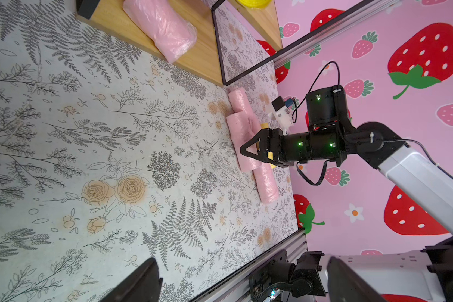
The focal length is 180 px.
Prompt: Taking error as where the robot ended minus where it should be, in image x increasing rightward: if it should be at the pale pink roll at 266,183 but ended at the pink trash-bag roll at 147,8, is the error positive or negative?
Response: Negative

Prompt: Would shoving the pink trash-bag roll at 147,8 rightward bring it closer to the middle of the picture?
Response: Yes

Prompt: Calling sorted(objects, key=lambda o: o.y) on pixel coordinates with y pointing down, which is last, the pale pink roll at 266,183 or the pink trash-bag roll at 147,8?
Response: The pale pink roll

